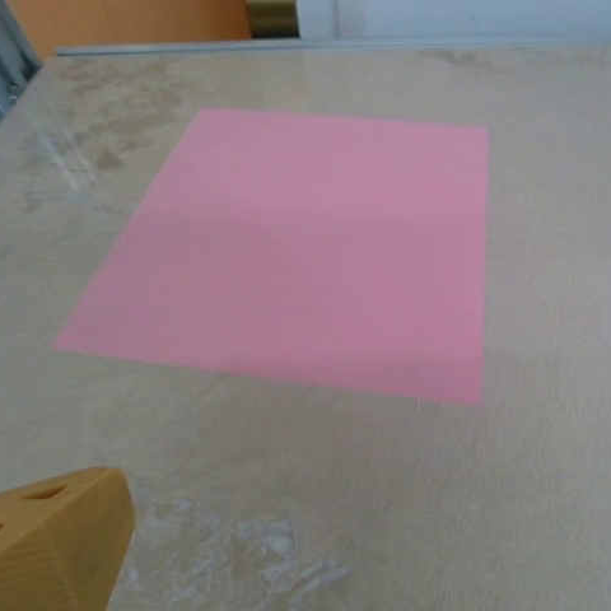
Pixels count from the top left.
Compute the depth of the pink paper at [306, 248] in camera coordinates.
The pink paper at [306, 248] sits about 0.259 metres away.
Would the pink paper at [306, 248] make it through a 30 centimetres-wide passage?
yep
